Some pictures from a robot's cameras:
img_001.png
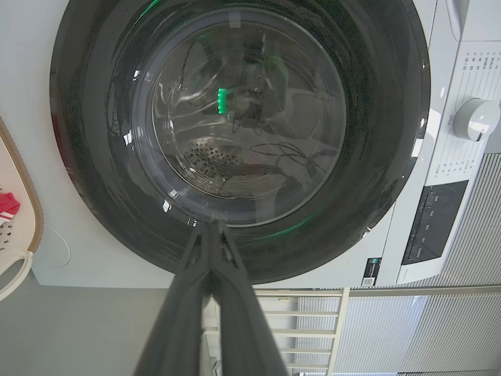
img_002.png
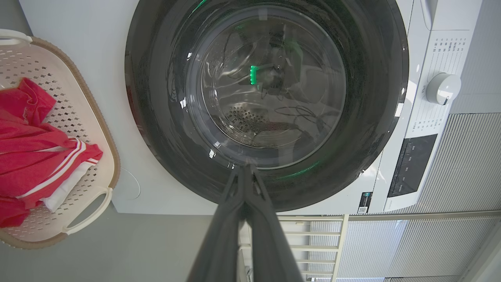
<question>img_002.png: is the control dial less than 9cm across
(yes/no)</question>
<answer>Yes.</answer>
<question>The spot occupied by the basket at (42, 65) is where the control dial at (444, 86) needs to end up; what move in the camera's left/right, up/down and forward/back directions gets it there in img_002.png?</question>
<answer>Left: 63.2cm, up: 3.8cm and forward: 0.9cm.</answer>
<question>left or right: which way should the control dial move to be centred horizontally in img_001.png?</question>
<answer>Left.</answer>
